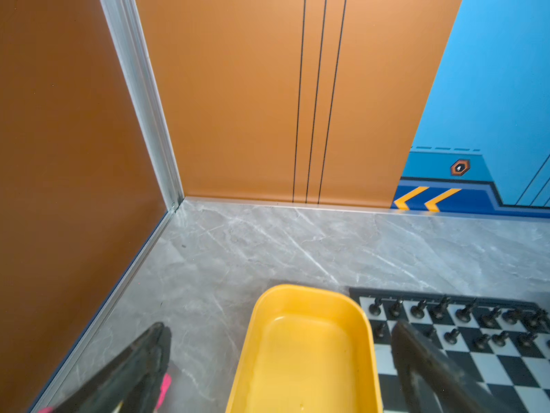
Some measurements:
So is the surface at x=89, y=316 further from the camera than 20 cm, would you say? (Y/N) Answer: Y
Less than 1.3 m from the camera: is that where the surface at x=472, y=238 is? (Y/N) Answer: Y
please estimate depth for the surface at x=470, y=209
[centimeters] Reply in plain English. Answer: Seen from the camera, the surface at x=470, y=209 lies at a depth of 62.8 cm.
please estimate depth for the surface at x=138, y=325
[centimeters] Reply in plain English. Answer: The depth of the surface at x=138, y=325 is 38.4 cm.
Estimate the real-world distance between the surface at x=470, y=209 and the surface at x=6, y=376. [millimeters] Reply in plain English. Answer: Measured point to point, the surface at x=470, y=209 and the surface at x=6, y=376 are 962 mm apart.
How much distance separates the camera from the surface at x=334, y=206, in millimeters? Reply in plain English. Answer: From the lens, the surface at x=334, y=206 is about 624 mm away.
